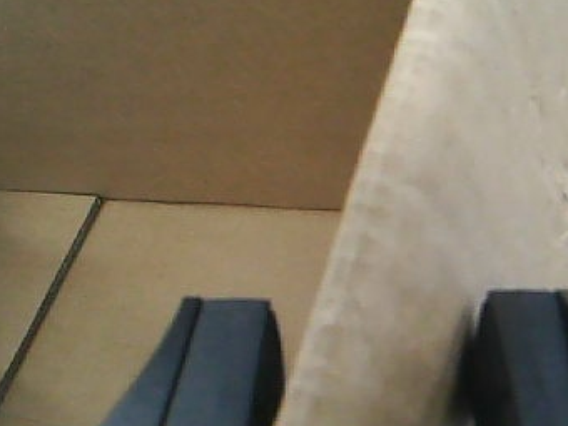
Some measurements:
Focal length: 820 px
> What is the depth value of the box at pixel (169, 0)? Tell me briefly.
Along the camera's viewing axis, the box at pixel (169, 0) is 25.7 cm out.
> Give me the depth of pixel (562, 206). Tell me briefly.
In camera coordinates, pixel (562, 206) has a depth of 15.0 cm.
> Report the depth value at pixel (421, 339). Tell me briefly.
Pixel (421, 339) sits 9.5 cm from the camera.
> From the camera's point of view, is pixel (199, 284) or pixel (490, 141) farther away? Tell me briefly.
Of pixel (490, 141) and pixel (199, 284), the one with the larger depth is pixel (199, 284).
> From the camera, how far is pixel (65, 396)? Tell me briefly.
Measured from the camera, pixel (65, 396) is 39.0 cm away.
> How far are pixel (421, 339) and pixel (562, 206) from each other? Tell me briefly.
A straight line from pixel (421, 339) to pixel (562, 206) would be 6.7 cm long.
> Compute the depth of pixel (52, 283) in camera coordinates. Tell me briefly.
Looking through the camera, pixel (52, 283) is about 42.6 cm away.
